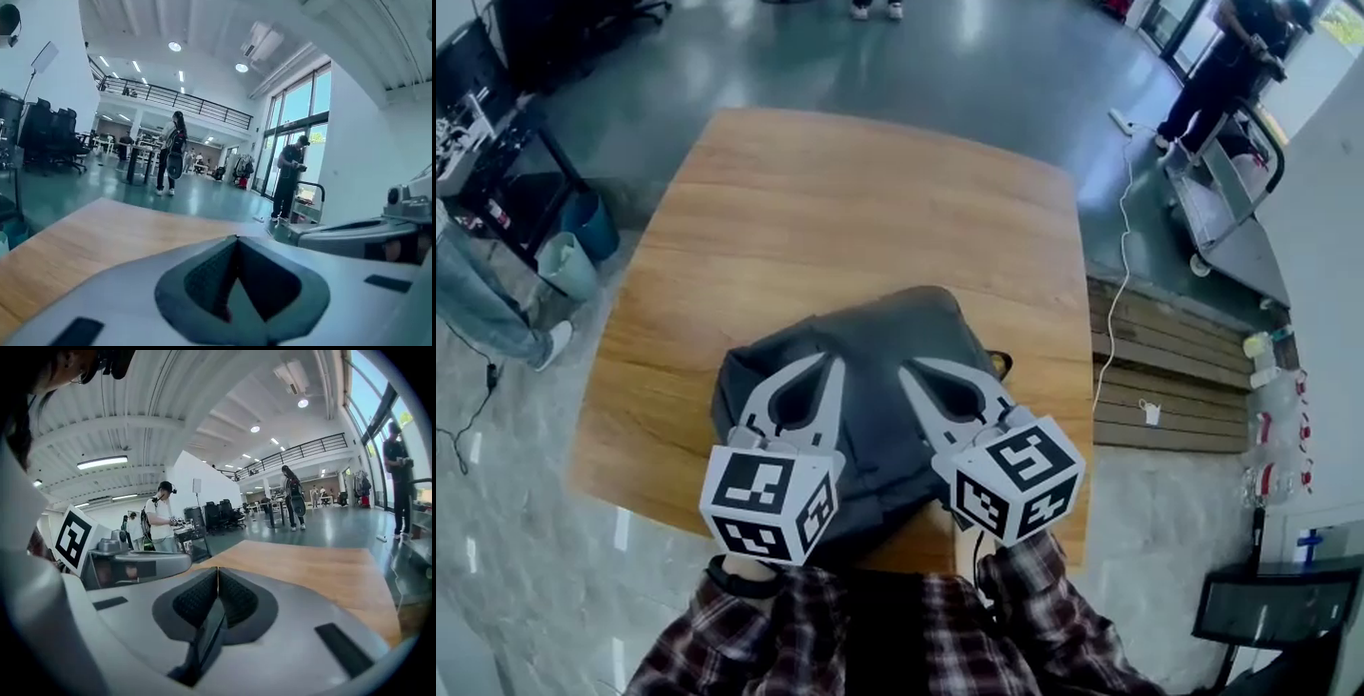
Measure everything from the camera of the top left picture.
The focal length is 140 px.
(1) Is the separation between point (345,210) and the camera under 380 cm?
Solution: Yes.
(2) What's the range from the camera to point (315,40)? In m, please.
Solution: 0.975 m.
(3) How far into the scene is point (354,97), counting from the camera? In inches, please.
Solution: 74.5 in.
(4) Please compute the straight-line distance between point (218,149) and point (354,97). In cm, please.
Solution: 616.8 cm.
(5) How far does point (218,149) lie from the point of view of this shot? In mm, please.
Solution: 7442 mm.
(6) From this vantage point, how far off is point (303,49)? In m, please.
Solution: 2.989 m.
